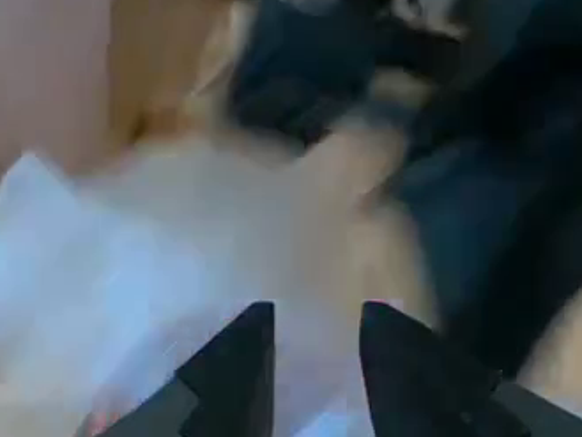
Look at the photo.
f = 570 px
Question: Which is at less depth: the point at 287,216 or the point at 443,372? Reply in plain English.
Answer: the point at 443,372

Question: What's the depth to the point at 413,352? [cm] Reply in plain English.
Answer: Its depth is about 8.2cm.

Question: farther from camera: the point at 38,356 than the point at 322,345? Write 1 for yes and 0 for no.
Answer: 0

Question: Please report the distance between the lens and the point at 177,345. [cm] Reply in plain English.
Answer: Somewhere near 30.7cm.

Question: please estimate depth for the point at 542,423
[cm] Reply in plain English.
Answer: Estimated at 6.3cm.

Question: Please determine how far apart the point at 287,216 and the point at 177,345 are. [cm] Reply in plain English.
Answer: Looks like 13.5cm.

